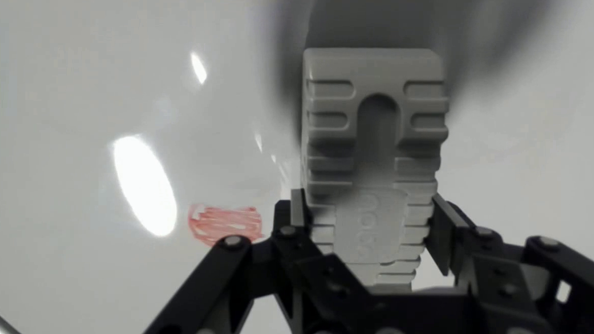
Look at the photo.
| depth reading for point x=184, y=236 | 203 millimeters. |
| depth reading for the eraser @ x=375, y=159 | 143 millimeters. |
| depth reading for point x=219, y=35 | 156 millimeters. |
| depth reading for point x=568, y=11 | 177 millimeters. |
